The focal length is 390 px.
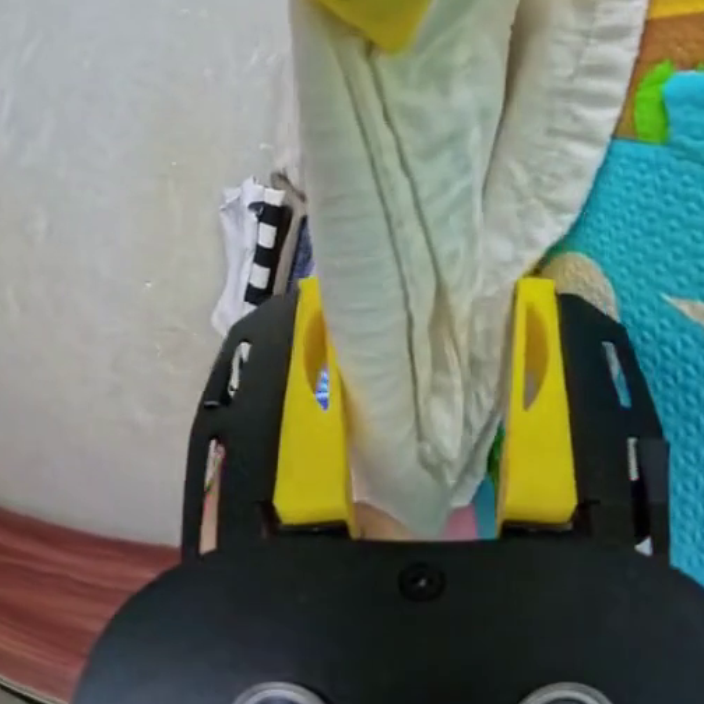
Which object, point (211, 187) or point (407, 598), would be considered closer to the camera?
point (407, 598)

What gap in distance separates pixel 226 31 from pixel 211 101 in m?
0.20

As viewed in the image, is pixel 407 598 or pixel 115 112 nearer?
pixel 407 598

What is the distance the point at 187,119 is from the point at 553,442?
47.54 inches

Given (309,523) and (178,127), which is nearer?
(309,523)

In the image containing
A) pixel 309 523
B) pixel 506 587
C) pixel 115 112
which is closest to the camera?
pixel 506 587

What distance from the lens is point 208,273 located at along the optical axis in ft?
3.92

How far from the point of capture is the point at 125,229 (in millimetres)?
1075

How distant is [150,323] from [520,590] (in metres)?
1.39

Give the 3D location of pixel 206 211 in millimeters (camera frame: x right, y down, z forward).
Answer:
(-449, -394, 1096)

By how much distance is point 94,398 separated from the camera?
135.8cm

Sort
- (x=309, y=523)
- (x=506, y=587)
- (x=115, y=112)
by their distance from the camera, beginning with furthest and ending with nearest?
1. (x=115, y=112)
2. (x=309, y=523)
3. (x=506, y=587)

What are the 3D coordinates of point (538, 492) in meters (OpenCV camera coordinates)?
(0.032, 0.027, 0.064)

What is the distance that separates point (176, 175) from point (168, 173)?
0.03 metres

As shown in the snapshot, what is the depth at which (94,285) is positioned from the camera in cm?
114.5

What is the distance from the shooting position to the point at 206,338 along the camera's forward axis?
1.31 m

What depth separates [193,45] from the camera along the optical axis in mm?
833

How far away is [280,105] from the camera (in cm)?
97.0

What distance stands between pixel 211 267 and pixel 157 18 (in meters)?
0.75

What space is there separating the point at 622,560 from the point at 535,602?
0.051 feet

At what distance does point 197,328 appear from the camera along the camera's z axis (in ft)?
4.21

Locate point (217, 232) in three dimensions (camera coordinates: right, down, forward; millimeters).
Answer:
(-419, -341, 1135)

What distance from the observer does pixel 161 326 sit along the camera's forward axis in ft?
4.12
